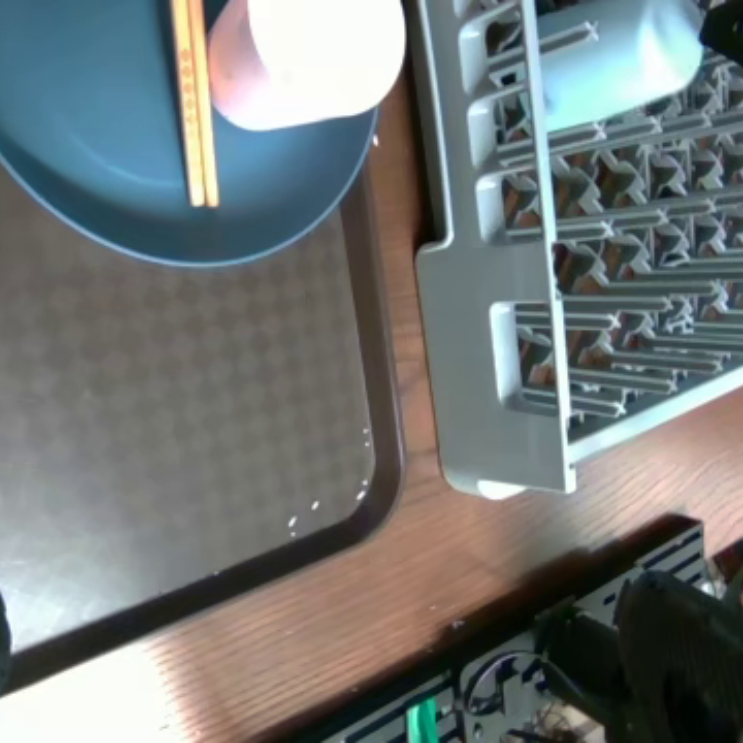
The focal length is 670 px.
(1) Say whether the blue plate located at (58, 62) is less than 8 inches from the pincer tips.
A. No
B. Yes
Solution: A
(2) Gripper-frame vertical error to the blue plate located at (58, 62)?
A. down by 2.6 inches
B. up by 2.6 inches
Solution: B
